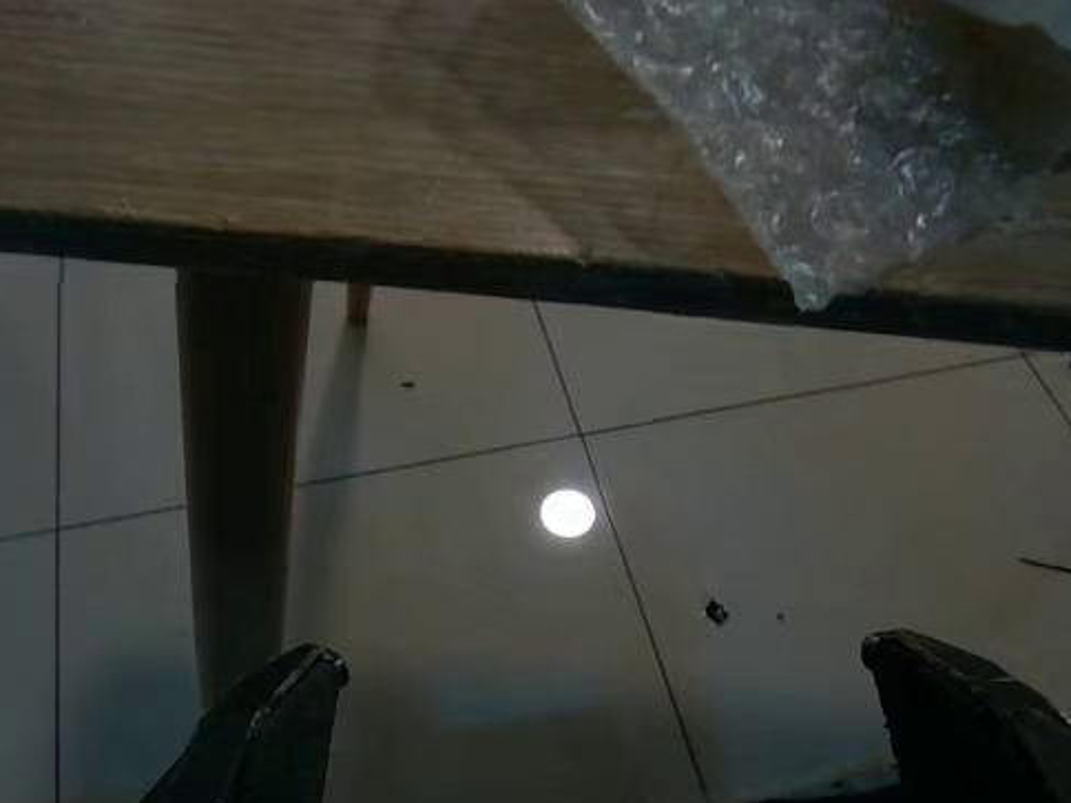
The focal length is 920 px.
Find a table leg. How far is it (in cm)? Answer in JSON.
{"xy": [242, 321], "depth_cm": 29.0}
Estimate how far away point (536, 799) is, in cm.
83.9
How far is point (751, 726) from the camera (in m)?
0.882
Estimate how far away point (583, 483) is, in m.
1.031
